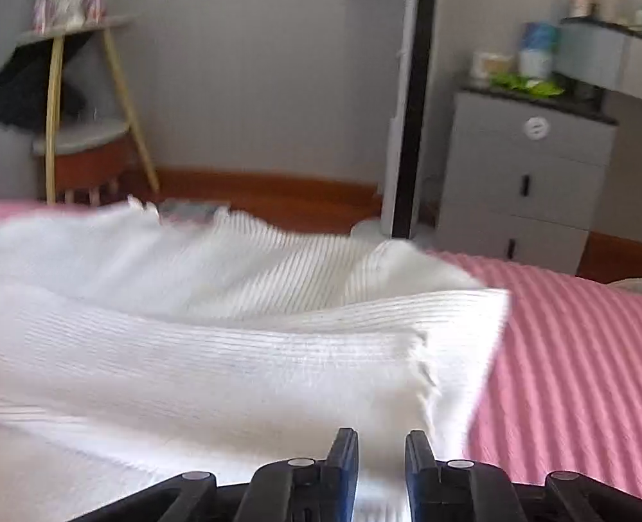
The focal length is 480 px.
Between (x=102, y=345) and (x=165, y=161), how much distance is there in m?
1.79

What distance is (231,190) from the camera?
1855mm

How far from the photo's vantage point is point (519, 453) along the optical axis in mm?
177

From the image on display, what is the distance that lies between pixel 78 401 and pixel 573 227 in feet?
3.94

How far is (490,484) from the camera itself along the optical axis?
0.255 feet

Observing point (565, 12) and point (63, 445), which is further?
point (565, 12)

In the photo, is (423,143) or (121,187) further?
(121,187)

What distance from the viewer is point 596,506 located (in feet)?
0.21

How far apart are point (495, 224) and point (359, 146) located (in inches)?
25.90

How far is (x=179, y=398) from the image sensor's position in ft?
0.64

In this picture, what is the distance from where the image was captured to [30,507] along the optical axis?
140 millimetres

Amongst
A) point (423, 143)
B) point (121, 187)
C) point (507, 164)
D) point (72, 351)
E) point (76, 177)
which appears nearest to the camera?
point (72, 351)

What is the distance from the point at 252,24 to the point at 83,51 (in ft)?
2.50

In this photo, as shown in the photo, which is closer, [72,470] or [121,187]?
[72,470]

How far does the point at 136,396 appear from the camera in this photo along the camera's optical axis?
0.19m

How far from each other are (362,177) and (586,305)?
1.48 metres

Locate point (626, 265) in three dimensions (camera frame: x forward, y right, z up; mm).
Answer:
(1417, 1051, 15)

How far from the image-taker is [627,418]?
191 millimetres

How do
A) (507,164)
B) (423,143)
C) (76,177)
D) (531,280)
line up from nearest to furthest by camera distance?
(531,280) → (507,164) → (423,143) → (76,177)

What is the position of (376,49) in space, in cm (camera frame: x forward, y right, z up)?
(149.0, 16.5, 71.4)

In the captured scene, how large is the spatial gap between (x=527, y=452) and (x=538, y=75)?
53.03 inches

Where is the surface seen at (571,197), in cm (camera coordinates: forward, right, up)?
(107.4, 61.7, 17.6)

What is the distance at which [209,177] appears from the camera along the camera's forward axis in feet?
6.12
